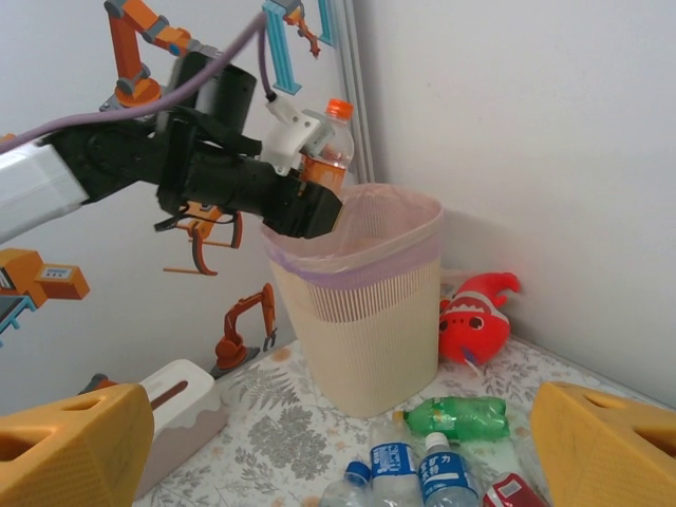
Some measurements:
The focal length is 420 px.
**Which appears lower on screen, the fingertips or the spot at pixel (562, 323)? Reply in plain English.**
In the image, the fingertips appear lower than the spot at pixel (562, 323).

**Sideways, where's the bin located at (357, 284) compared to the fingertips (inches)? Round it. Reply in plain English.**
I need to move sideways to line up with the bin located at (357, 284), and the move is 1 inch to the right.

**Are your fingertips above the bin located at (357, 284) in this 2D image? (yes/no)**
No.

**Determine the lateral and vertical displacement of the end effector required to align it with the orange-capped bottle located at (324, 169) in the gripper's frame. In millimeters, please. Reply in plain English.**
To center the orange-capped bottle located at (324, 169) on the tool axis, the gripper moves 16 millimeters to the left and 49 millimeters down.

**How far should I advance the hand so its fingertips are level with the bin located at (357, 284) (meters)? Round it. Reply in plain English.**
Looking down the gripper's axis, the fingertips are behind the bin located at (357, 284) by 0.39 meters.

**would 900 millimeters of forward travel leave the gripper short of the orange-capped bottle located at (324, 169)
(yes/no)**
No

